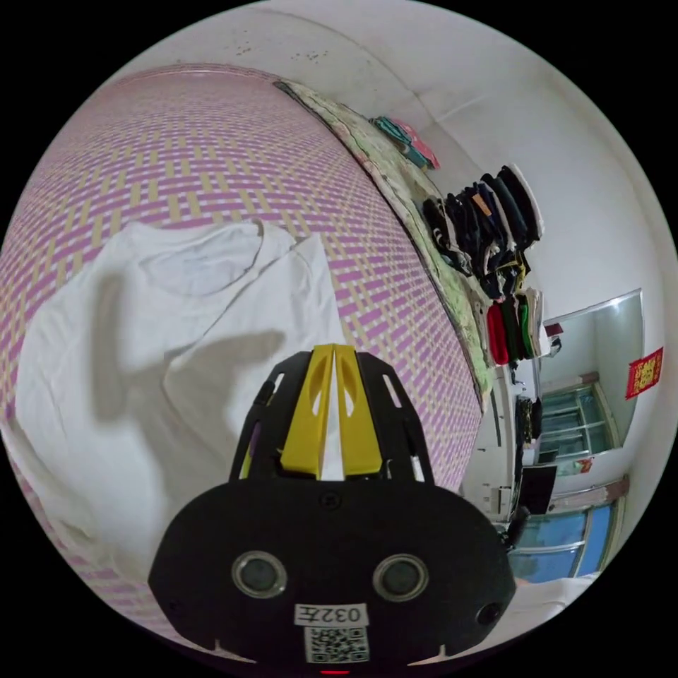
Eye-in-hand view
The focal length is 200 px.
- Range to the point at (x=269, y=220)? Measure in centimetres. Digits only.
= 23.8
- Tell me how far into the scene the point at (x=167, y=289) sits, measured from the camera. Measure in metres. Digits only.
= 0.141
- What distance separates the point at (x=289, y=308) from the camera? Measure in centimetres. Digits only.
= 22.3
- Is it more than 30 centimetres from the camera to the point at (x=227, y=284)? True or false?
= False.
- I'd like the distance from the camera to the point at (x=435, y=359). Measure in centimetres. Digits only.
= 42.6
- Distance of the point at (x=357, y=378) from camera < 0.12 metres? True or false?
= True.
